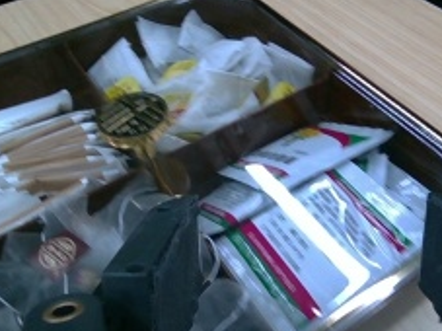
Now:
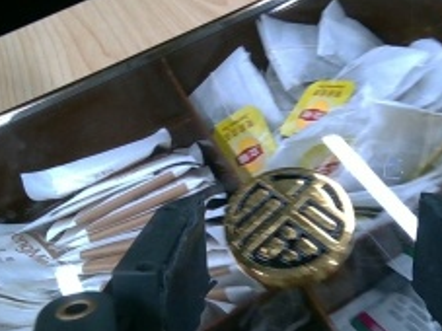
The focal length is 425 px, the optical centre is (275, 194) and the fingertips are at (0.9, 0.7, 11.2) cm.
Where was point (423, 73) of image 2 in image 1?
[242, 55]
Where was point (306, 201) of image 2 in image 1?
[146, 107]
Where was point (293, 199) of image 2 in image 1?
[138, 106]
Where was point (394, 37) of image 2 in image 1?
[232, 35]
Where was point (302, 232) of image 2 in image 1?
[142, 120]
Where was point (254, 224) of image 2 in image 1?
[115, 118]
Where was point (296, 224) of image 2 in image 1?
[138, 117]
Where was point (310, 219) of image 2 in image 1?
[147, 114]
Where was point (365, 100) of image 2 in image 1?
[201, 69]
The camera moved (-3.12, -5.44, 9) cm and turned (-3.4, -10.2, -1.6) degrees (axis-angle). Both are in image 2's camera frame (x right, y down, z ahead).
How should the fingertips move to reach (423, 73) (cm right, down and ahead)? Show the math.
Same point in image 1: (242, 55)
Lens distortion: small
With the camera's turn undone = (242, 55) rotated by (3.4, 10.2, 1.6) degrees = (322, 26)
Parallax in x = 322 - 423 = -101 px
Pixels from centre = 322 - 275 = 47 px
Depth = (focal length · move right - pixels from centre · move ahead) / parallax = (425 · (-3.12) - 47 · 9) / (-101) = (-1326 - 423) / (-101) = -1749 / (-101) = 17.3 cm
Right of the camera = (x - centre x) · depth / focal length = (423 - 275) · 17.3 / 425 = 6.0 cm
Down from the camera = (y - centre y) · depth / focal length = (73 - 194) · 17.3 / 425 = -4.9 cm
From the fingertips = (right, down, depth) - fingertips = (6.0, -4.9, 17.3) - (0.9, 0.7, 11.2) = (5.1, -5.6, 6.1) cm
Between the fingers? no
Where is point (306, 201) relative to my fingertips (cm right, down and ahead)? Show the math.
Same point in image 1: (146, 107)
Lens distortion: small
With the camera's turn undone = (146, 107) rotated by (3.4, 10.2, 1.6) degrees = (227, 82)
Parallax in y = 82 - 201 = -119 px
Pixels from centre = 82 - 194 = -112 px
Depth = (focal length · move down - pixels from centre · move ahead) / parallax = (425 · (-5.44) - (-112) · 9) / (-119) = (-2312 - (-1008)) / (-119) = -1304 / (-119) = 11.0 cm
Right of the camera = (x - centre x) · depth / focal length = (306 - 275) · 11.0 / 425 = 0.8 cm
Down from the camera = (y - centre y) · depth / focal length = (201 - 194) · 11.0 / 425 = 0.2 cm
From the fingertips = (right, down, depth) - fingertips = (0.8, 0.2, 11.0) - (0.9, 0.7, 11.2) = (-0.1, -0.5, -0.2) cm
Between the fingers? yes
